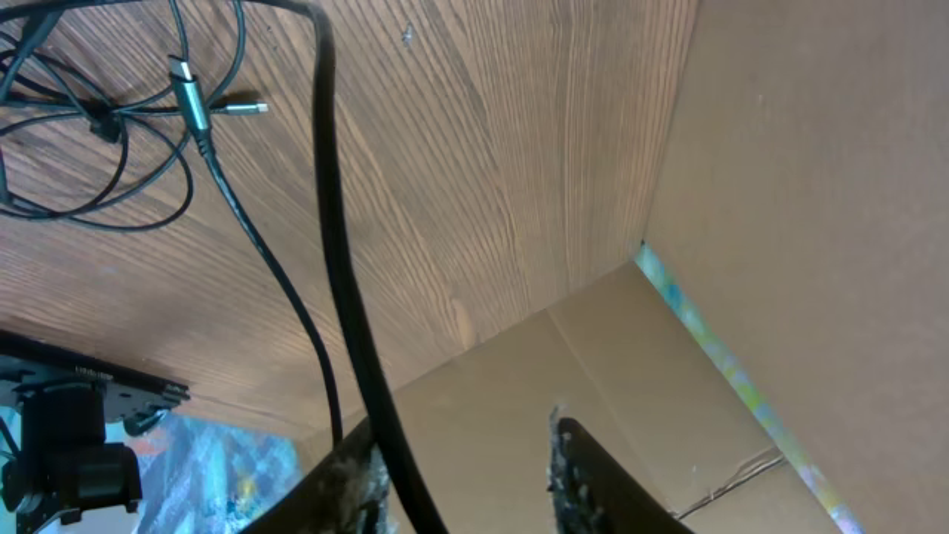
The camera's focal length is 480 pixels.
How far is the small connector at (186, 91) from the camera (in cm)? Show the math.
Real size ≈ 5.8 cm
Opposite edges: (175, 58), (203, 136)
Apparent size = √((203 - 175)² + (136 - 58)²) = 83 px
Depth = focal length × real size / apparent size = 480 × 5.8 / 83 = 33.5 cm
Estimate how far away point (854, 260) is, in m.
0.487
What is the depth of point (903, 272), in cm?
44.1
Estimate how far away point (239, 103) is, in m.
0.363
